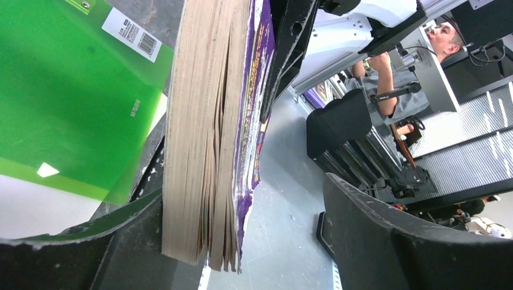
If the book at [216, 129] drifted to the left in the image, would it gain clearance from the green folder at [86, 63]?
Options: yes | no
Answer:
no
Drag the green folder at [86, 63] horizontally toward the nearest side edge of the frame. Which of its sides is at the back, left or right?
Options: right | left
Answer:
right
Scanning the photo bottom row first and moving up, which gets encountered earlier, the green folder at [86, 63] or the book at [216, 129]?
Options: the book | the green folder
Answer:
the book
In a depth map where nearer surfaces are rendered brighter, which of the book at [216, 129] or the green folder at [86, 63] would appear darker?
Options: the green folder | the book
Answer:
the green folder
